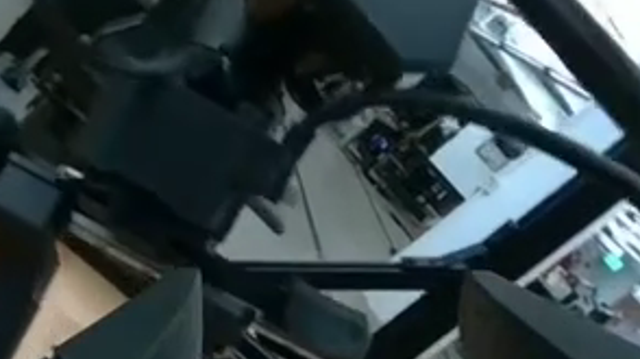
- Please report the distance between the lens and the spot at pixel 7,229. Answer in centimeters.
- 22.6 centimeters.
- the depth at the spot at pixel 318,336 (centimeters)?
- 24.1 centimeters.
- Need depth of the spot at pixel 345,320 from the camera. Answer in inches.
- 9.7 inches.
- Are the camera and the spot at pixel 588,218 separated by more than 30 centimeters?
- Yes.
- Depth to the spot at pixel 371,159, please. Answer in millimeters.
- 4829 millimeters.
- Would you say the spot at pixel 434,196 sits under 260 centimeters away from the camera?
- No.
